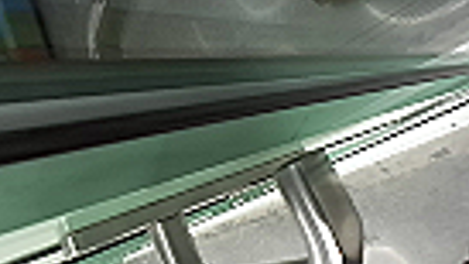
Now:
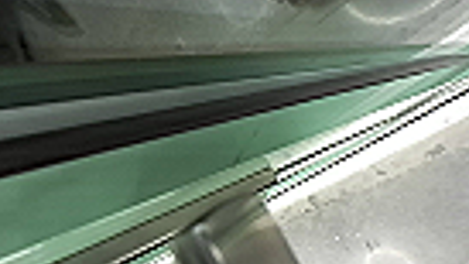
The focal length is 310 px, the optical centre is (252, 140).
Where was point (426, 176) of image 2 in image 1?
[428, 177]
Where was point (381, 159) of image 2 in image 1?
[386, 158]
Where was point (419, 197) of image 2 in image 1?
[420, 196]
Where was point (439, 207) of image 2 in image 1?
[438, 207]
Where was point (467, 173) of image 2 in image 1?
[468, 176]
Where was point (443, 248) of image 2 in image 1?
[438, 246]
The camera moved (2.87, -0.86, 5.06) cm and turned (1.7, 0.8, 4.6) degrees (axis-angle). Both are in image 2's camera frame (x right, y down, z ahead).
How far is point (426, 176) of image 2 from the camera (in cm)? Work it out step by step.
Same point in image 1: (428, 177)
Lens distortion: small
With the camera's turn undone = (428, 177) rotated by (-1.7, -0.8, -4.6) degrees = (426, 172)
Shift in y = 172 - 176 = -4 px, too small to triangulate
Depth: about 100.3 cm
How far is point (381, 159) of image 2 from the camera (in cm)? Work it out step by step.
Same point in image 1: (386, 158)
Lens distortion: small
With the camera's turn undone = (386, 158) rotated by (-1.7, -0.8, -4.6) degrees = (382, 157)
Shift in y = 157 - 159 = -2 px, too small to triangulate
Depth: about 110.1 cm
